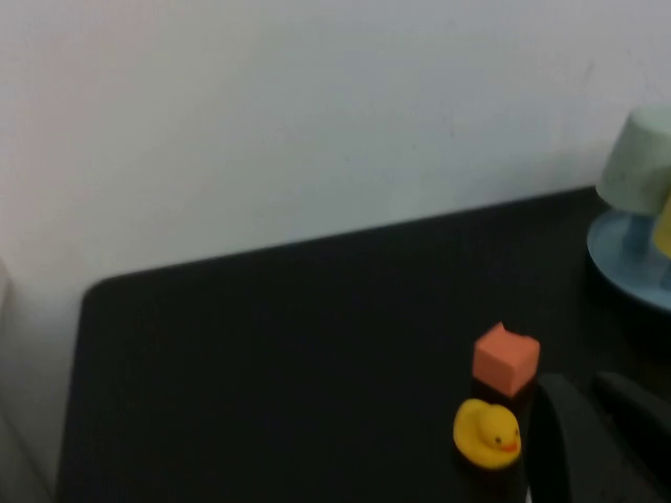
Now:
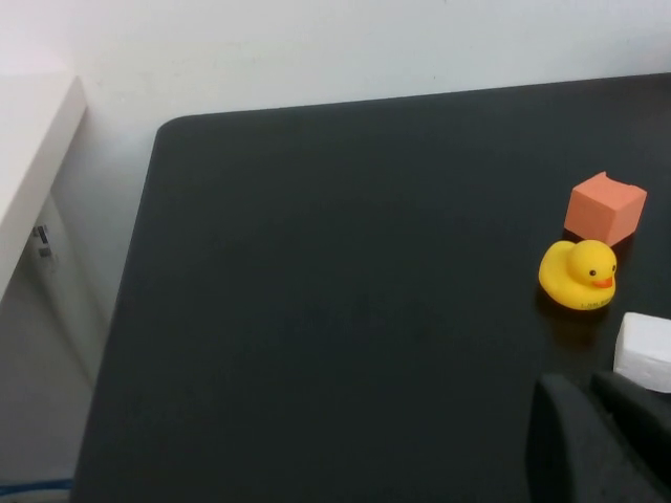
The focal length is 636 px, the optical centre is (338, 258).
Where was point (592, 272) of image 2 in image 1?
[498, 440]
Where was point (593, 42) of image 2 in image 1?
[482, 176]
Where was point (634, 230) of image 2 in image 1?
[534, 375]
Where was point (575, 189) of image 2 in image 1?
[477, 344]
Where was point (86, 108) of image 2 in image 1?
[9, 281]
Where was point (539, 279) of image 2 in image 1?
[454, 440]
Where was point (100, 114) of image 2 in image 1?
[22, 285]
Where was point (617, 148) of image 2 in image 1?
[512, 282]
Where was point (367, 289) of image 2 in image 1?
[300, 469]
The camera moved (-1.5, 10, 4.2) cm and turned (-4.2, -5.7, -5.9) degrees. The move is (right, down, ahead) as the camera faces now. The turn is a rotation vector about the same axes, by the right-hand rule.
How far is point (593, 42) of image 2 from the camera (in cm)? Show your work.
In image 1: (482, 176)
Lens distortion: small
Corrected for the turn = (482, 176) rotated by (4.2, 5.7, 5.9) degrees = (563, 144)
Parallax in y = 144 - 42 = 102 px
Pixels from centre = 144 - 258 = -114 px
Depth = (focal length * move down - pixels from centre * move ahead) / parallax = (636 * 10 - (-114) * 4.2) / 102 = (6360 - (-478.8)) / 102 = 6838.8 / 102 = 67.0 cm
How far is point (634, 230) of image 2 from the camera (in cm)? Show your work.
In image 1: (534, 375)
Lens distortion: small
Corrected for the turn = (534, 375) rotated by (4.2, 5.7, 5.9) degrees = (592, 354)
Parallax in y = 354 - 230 = 124 px
Pixels from centre = 354 - 258 = 96 px
Depth = (focal length * move down - pixels from centre * move ahead) / parallax = (636 * 10 - 96 * 4.2) / 124 = (6360 - 403.2) / 124 = 5956.8 / 124 = 48.0 cm
